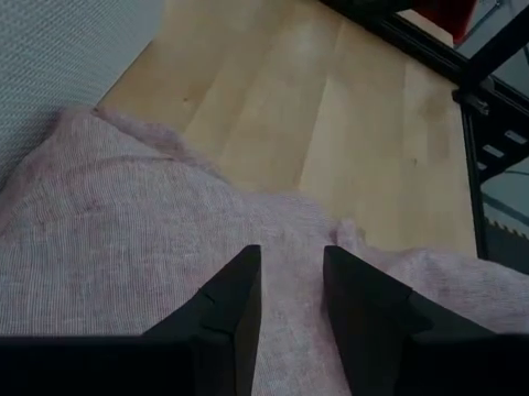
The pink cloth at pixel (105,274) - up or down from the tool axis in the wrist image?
Down.

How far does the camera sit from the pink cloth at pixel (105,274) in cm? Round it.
16 centimetres.

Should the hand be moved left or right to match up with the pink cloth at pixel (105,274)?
Left.

